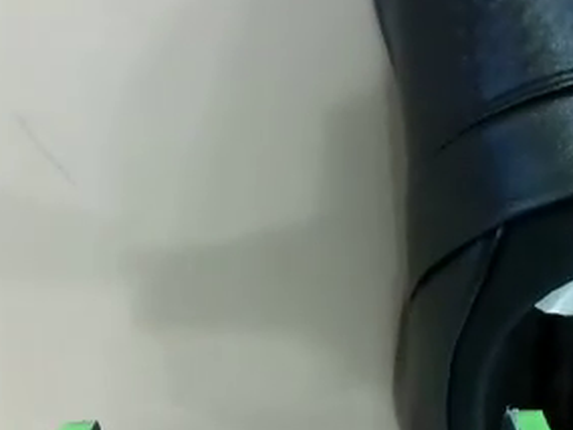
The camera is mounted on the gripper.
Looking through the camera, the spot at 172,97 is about 0.217 m away.
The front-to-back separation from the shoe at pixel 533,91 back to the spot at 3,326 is 0.088 m.
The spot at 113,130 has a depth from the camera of 0.218 m.
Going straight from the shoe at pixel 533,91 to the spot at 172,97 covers 0.111 m.
